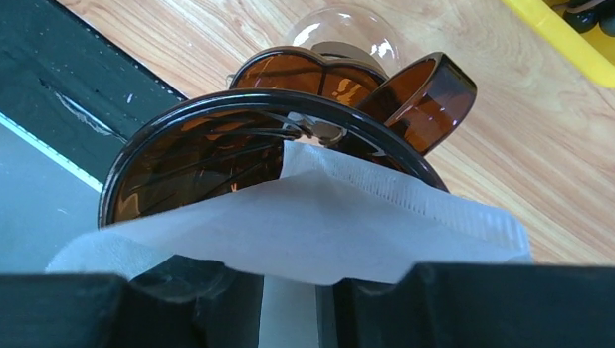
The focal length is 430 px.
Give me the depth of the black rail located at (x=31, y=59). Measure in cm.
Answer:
Somewhere near 32.9 centimeters.
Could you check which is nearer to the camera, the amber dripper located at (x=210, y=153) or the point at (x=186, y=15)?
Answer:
The amber dripper located at (x=210, y=153) is closer.
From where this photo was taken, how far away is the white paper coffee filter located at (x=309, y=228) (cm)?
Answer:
The depth is 10.7 centimeters.
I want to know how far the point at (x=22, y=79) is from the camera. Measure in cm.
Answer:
33.8 centimeters from the camera.
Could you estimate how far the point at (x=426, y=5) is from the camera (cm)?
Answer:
Estimated at 27.5 centimeters.
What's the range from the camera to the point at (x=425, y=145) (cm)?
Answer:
The depth is 11.4 centimeters.
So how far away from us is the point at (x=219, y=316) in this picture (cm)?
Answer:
About 6.1 centimeters.
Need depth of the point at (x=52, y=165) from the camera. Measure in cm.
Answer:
It's roughly 37.7 centimeters from the lens.
